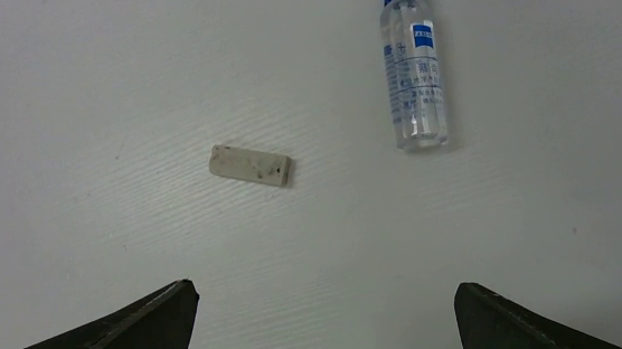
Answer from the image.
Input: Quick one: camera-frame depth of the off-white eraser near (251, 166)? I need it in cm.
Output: 29.4 centimetres, roughly.
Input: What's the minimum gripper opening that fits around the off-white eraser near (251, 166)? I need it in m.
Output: Approximately 0.021 metres.
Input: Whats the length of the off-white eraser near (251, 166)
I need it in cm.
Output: 5.7 centimetres end to end.
